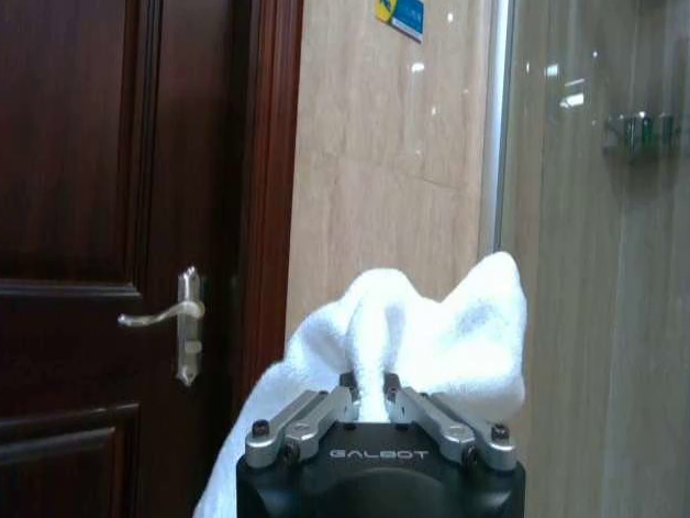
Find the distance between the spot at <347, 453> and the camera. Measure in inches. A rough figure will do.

Approximately 5 in

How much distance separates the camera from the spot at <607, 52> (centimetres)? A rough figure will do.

Approximately 66 cm

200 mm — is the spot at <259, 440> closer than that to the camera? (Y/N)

Y

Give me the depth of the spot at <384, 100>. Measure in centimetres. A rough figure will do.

Approximately 67 cm

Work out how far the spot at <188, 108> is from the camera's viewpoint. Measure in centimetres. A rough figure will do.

Approximately 57 cm

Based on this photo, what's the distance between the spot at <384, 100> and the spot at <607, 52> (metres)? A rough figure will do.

Approximately 0.43 m

